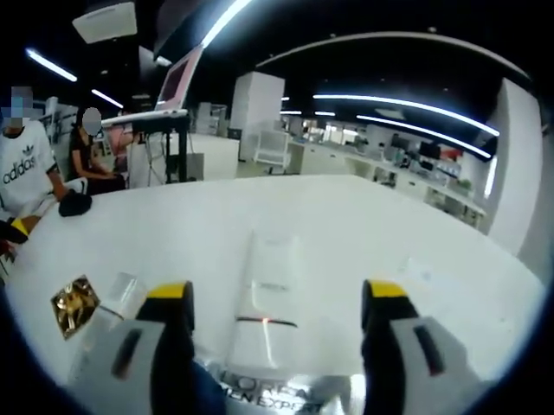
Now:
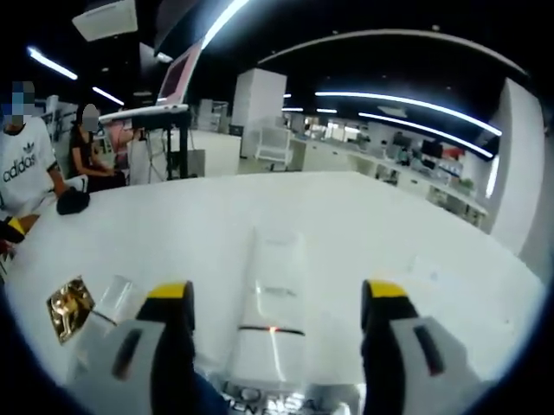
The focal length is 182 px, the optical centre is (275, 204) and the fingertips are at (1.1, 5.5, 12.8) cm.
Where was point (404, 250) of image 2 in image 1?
[398, 251]
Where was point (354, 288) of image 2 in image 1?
[348, 286]
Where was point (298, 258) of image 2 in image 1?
[293, 258]
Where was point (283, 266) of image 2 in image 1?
[279, 265]
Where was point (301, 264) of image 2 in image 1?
[296, 263]
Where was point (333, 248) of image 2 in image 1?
[328, 249]
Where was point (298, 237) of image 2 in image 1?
[293, 238]
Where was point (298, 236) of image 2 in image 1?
[293, 238]
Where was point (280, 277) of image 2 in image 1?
[276, 275]
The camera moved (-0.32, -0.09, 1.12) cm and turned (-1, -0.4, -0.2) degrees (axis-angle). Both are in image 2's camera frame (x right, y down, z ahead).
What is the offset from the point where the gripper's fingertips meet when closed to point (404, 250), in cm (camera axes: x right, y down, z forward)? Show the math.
Match in image 1: (398, 251)
Lens distortion: too large to triangulate
Depth by eye ≈ 22.4 cm
Right of the camera ≈ 20.0 cm
Down from the camera ≈ 7.1 cm
Offset = (right, down, depth) − fingertips = (20.0, 7.1, 22.4) − (1.1, 5.5, 12.8) = (18.9, 1.6, 9.6) cm
Would closing now pinch that exact spot? no
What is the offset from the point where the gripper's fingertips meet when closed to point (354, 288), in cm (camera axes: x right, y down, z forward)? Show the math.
Match in image 1: (348, 286)
Lens distortion: too large to triangulate
Depth by eye ≈ 15.6 cm
Right of the camera ≈ 7.9 cm
Down from the camera ≈ 8.4 cm
Offset = (right, down, depth) − fingertips = (7.9, 8.4, 15.6) − (1.1, 5.5, 12.8) = (6.8, 2.9, 2.8) cm
Would closing now pinch that exact spot? no
